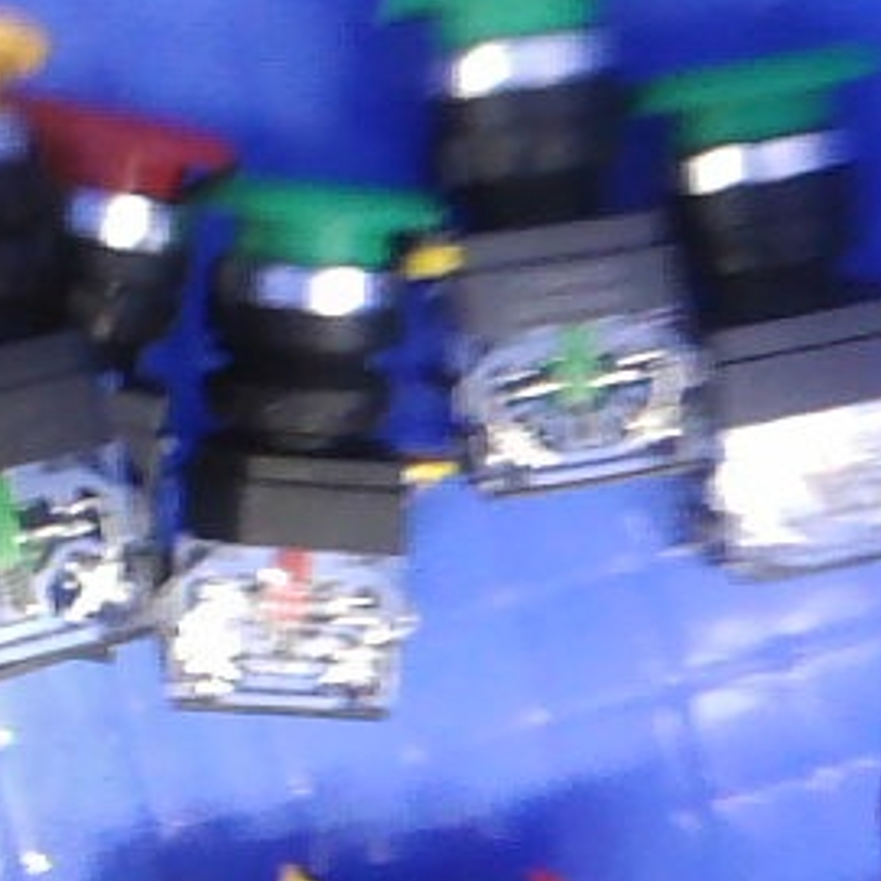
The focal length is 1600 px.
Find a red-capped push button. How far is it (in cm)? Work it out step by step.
Location: (102, 151)
Edge pixels: (114, 188), (128, 111)
Span in the image = √((128 - 114)² + (188 - 111)²) = 78 px
True span ≈ 1.1 cm
Depth = focal length × true span / span in the image = 1600 × 1.1 / 78 = 22.6 cm
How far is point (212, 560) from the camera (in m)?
0.228
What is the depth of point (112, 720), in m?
0.256
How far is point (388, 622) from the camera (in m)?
0.233
